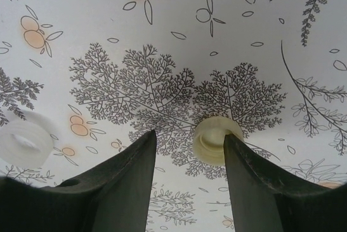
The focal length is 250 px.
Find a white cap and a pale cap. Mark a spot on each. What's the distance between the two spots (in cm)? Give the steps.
White cap: at (23, 142), depth ≈ 15.6 cm
Pale cap: at (215, 140), depth ≈ 15.2 cm
Offset across the image ≈ 12.1 cm
Depth offset = 15.6 − 15.2 = 0.4 cm
Total distance = √(offset across the image² + depth offset²) = √(12.1² + 0.4²) = 12.1 cm
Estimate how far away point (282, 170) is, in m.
0.089
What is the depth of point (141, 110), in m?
0.147
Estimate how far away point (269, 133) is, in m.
0.151
